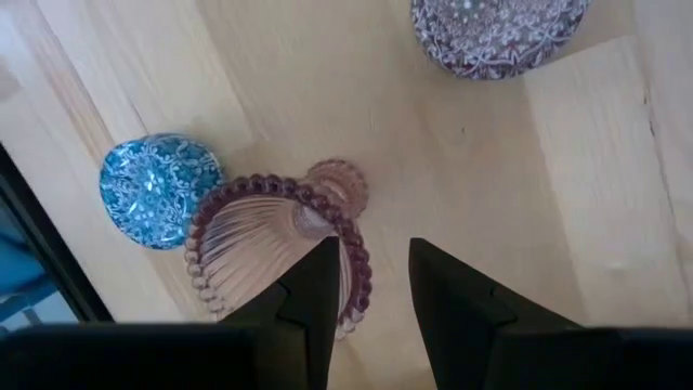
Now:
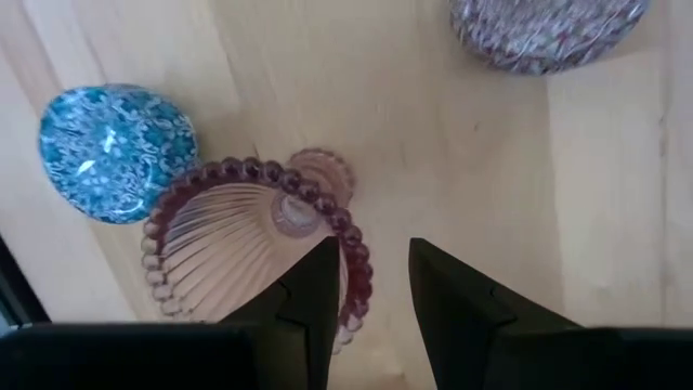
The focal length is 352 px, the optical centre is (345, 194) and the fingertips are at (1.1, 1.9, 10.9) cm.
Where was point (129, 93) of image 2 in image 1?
[162, 141]
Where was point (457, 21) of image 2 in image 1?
[419, 44]
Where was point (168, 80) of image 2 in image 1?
[195, 124]
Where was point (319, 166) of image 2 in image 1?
[333, 175]
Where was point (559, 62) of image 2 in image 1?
[514, 66]
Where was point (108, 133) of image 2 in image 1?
[150, 176]
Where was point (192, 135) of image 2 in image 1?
[216, 169]
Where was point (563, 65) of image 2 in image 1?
[518, 68]
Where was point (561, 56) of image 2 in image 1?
[515, 61]
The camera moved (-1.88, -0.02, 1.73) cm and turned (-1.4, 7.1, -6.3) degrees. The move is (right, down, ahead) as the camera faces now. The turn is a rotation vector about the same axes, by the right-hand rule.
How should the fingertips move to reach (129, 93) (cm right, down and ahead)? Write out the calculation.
Same point in image 1: (162, 141)
Lens distortion: small
Corrected for the turn = (162, 141) rotated by (1.4, -7.1, 6.3) degrees = (110, 104)
Shift in x = 110 - 129 = -19 px
Pixels from centre = 110 - 345 = -235 px
Depth = (focal length * move right - pixels from centre * move ahead) / shift = (352 * (-1.88) - (-235) * 1.73) / (-19) = (-661.76 - (-406.55)) / (-19) = -255.21 / (-19) = 13.4 cm
Right of the camera = (x - centre x) * depth / focal length = (129 - 345) * 13.4 / 352 = -8.2 cm
Down from the camera = (y - centre y) * depth / focal length = (93 - 194) * 13.4 / 352 = -3.8 cm
Offset = (right, down, depth) - fingertips = (-8.2, -3.8, 13.4) - (1.1, 1.9, 10.9) = (-9.3, -5.7, 2.5) cm
Between the fingers? no
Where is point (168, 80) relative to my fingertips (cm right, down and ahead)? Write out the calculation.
Same point in image 1: (195, 124)
Lens distortion: small
Corrected for the turn = (195, 124) rotated by (1.4, -7.1, 6.3) degrees = (149, 91)
Shift in x = 149 - 168 = -19 px
Pixels from centre = 149 - 345 = -196 px
Depth = (focal length * move right - pixels from centre * move ahead) / shift = (352 * (-1.88) - (-196) * 1.73) / (-19) = (-661.76 - (-339.08)) / (-19) = -322.68 / (-19) = 17.0 cm
Right of the camera = (x - centre x) * depth / focal length = (168 - 345) * 17.0 / 352 = -8.5 cm
Down from the camera = (y - centre y) * depth / focal length = (80 - 194) * 17.0 / 352 = -5.5 cm
Offset = (right, down, depth) - fingertips = (-8.5, -5.5, 17.0) - (1.1, 1.9, 10.9) = (-9.6, -7.4, 6.1) cm
Between the fingers? no
